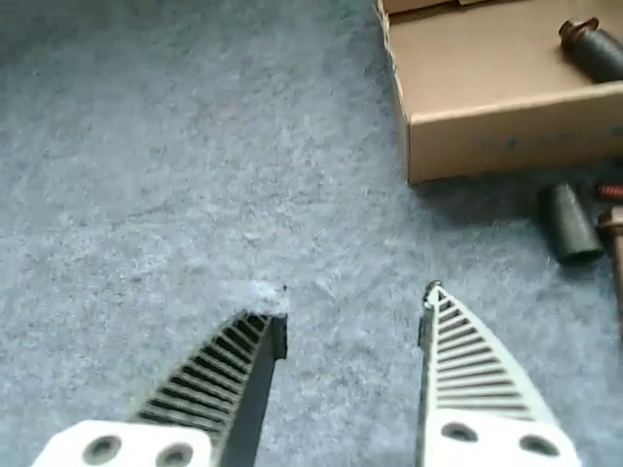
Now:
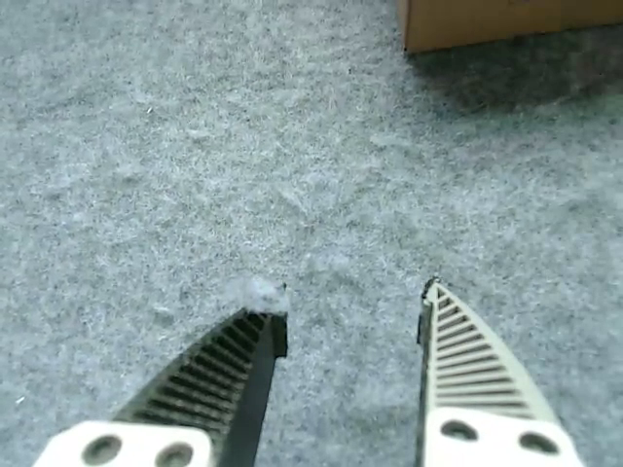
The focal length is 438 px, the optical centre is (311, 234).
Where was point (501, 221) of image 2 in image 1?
[485, 306]
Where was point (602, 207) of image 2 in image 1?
[561, 297]
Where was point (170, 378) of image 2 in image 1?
on the gripper
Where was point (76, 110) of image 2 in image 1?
[161, 214]
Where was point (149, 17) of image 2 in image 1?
[221, 149]
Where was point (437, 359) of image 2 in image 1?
on the gripper
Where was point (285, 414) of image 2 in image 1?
[314, 458]
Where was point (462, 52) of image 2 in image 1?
[452, 181]
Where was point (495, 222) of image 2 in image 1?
[481, 306]
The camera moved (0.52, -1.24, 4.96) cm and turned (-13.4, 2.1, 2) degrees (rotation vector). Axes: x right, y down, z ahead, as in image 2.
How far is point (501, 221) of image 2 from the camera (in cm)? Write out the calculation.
Match in image 1: (485, 306)
Lens distortion: small
Without the rotation = (485, 306) rotated by (13.4, -2.1, -2) degrees = (466, 197)
Disparity in x = 466 - 501 = -35 px
Pixels from centre = 466 - 311 = 155 px
Depth = (focal length × move right - pixels from centre × move ahead) / disparity = (438 × 0.52 - 155 × 4.96) / (-35) = (227.76 - 768.8) / (-35) = -541.04 / (-35) = 15.5 cm
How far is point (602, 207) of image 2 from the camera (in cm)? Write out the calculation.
Match in image 1: (561, 297)
Lens distortion: small
Without the rotation = (561, 297) rotated by (13.4, -2.1, -2) degrees = (539, 186)
Disparity in x = 539 - 602 = -63 px
Pixels from centre = 539 - 311 = 228 px
Depth = (focal length × move right - pixels from centre × move ahead) / disparity = (438 × 0.52 - 228 × 4.96) / (-63) = (227.76 - 1130.88) / (-63) = -903.12 / (-63) = 14.3 cm
